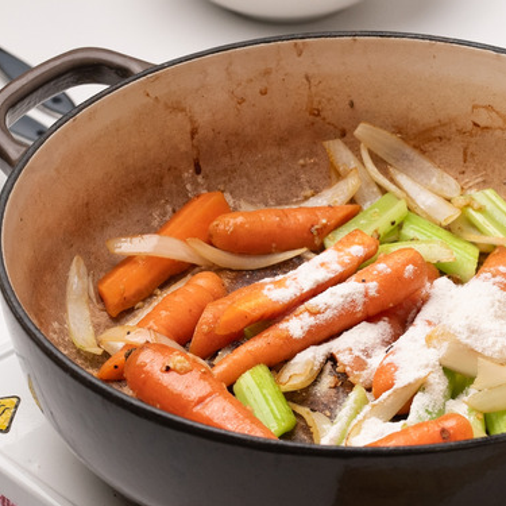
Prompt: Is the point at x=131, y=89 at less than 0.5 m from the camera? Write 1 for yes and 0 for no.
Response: 0

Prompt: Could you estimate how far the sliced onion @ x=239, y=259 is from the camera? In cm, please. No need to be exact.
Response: Approximately 80 cm.

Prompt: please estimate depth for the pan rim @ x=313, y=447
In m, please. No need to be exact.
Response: Approximately 0.59 m.

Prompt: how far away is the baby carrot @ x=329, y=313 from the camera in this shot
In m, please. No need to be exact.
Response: 0.74 m from the camera.

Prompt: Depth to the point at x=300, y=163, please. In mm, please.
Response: I'd say 830 mm.

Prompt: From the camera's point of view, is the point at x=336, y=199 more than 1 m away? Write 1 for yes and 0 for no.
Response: 0

